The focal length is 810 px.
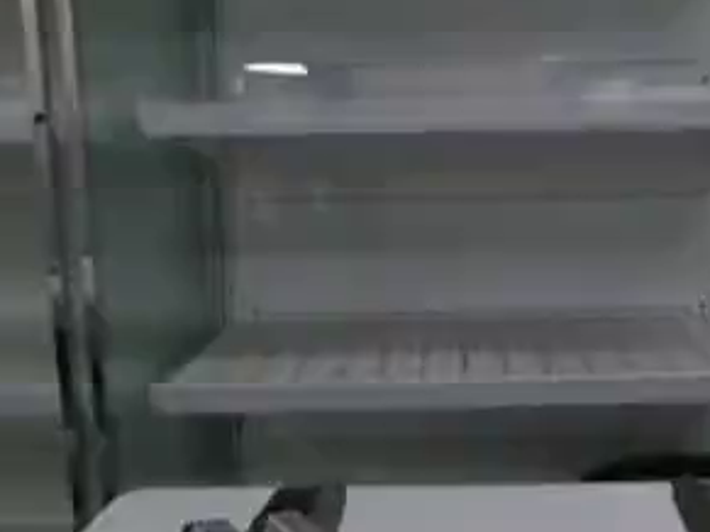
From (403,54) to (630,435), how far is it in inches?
30.52

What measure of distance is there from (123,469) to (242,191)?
0.548m

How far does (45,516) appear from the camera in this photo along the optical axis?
150.8 cm

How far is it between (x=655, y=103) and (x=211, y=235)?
774mm

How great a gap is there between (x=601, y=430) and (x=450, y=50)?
0.715 m

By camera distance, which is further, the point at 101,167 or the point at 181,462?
the point at 181,462

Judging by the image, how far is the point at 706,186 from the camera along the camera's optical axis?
133.5 cm

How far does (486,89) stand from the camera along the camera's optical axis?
1.362 m

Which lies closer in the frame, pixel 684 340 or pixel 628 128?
pixel 628 128

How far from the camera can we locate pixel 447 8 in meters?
1.375

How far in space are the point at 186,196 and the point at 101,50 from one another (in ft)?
1.109

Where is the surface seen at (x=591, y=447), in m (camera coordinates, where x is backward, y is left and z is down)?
(-1.379, -0.421, 0.323)

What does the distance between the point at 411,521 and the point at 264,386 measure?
22.55 inches

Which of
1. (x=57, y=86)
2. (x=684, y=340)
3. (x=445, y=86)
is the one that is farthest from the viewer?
(x=445, y=86)

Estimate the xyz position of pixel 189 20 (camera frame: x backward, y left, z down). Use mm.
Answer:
(-1349, 259, -391)

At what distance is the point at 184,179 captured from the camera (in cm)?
131.4

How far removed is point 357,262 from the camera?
4.650ft

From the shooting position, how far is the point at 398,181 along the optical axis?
1392 millimetres

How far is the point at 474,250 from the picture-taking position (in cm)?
139.2

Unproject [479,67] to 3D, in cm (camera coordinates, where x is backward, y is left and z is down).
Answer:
(-137.0, -21.5, -33.8)

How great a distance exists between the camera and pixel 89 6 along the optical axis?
99.5 centimetres

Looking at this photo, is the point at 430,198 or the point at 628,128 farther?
the point at 430,198

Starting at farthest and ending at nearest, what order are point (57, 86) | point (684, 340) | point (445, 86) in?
point (445, 86)
point (684, 340)
point (57, 86)
